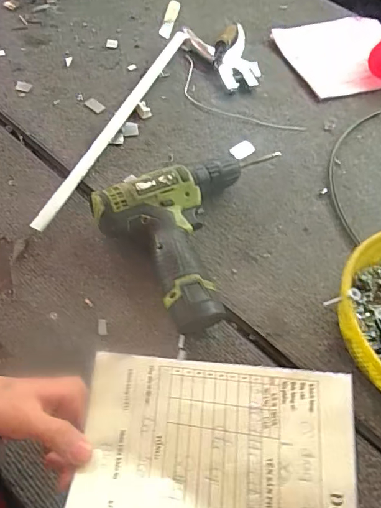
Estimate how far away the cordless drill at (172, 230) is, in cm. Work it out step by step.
Edge pixels: (279, 153), (180, 333)
Actual size ~ 23.0 cm
Size in pixels = sqrt((279 - 180)**2 + (333 - 153)**2) = 205 px
Focal length ~ 400 px
Depth = focal length * actual size / size in pixels = 400 * 23.0 / 205 = 44.9 cm
